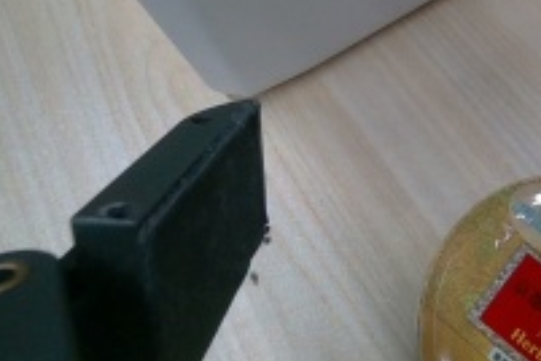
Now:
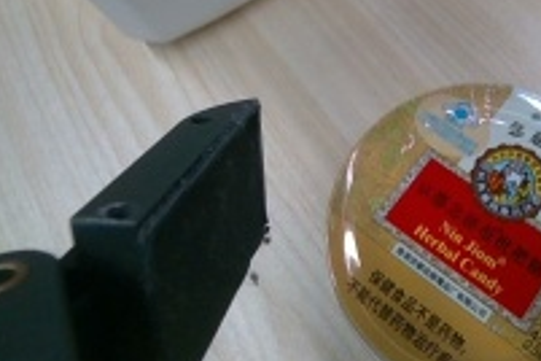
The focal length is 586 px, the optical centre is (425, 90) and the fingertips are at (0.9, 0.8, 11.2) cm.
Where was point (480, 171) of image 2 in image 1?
out of view
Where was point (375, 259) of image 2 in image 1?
out of view
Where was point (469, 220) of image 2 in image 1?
out of view
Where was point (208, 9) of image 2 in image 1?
[290, 67]
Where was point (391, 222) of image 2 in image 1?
[486, 323]
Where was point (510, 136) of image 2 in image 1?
out of view
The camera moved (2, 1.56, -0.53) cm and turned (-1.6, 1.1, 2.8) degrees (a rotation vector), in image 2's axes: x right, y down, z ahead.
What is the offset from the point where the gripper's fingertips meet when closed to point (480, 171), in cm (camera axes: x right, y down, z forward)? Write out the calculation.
Match in image 1: out of view, so can't triangulate
Depth ~ 13.1 cm
Right of the camera = (x - centre x) * depth / focal length = (480 - 425) * 13.1 / 586 = 1.2 cm
Down from the camera = (y - centre y) * depth / focal length = (171 - 90) * 13.1 / 586 = 1.8 cm
From the fingertips = (right, down, depth) - fingertips = (1.2, 1.8, 13.1) - (0.9, 0.8, 11.2) = (0.3, 1.0, 1.9) cm
If I closed now, would that point be between the fingertips? maybe
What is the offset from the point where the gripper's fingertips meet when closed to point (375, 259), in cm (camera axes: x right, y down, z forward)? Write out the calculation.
Match in image 1: out of view, so can't triangulate
Depth ~ 12.4 cm
Right of the camera = (x - centre x) * depth / focal length = (375 - 425) * 12.4 / 586 = -1.1 cm
Down from the camera = (y - centre y) * depth / focal length = (259 - 90) * 12.4 / 586 = 3.6 cm
From the fingertips = (right, down, depth) - fingertips = (-1.1, 3.6, 12.4) - (0.9, 0.8, 11.2) = (-2.0, 2.8, 1.2) cm
If I closed now, would that point be between the fingertips? no
